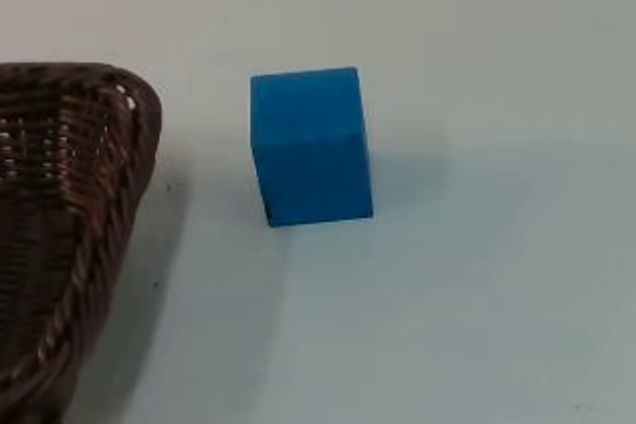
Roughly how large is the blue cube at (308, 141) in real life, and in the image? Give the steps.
Real size ≈ 6.8 cm
Opposite edges: (302, 73), (316, 224)
Size in the image = √((316 − 302)² + (224 − 73)²) = 152 px
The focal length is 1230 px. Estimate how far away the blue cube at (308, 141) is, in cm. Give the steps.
Depth = focal length × real size ÷ size in the image = 1230 × 6.8 ÷ 152 = 55.0 cm
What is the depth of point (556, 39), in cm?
66.2
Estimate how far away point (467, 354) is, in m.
0.517
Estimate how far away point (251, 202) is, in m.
0.584
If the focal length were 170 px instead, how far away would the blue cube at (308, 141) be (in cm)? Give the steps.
Depth = focal length × real size ÷ size in the image = 170 × 6.8 ÷ 152 = 7.6 cm
